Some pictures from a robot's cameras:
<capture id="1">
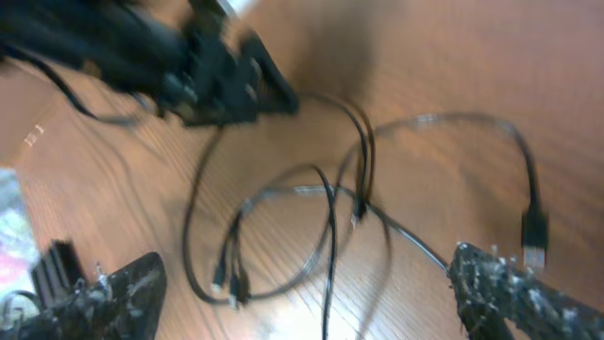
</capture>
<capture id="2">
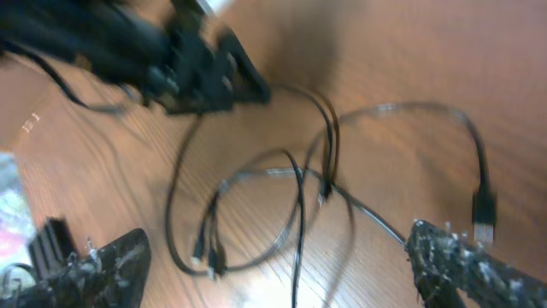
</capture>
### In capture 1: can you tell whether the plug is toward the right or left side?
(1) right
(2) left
1

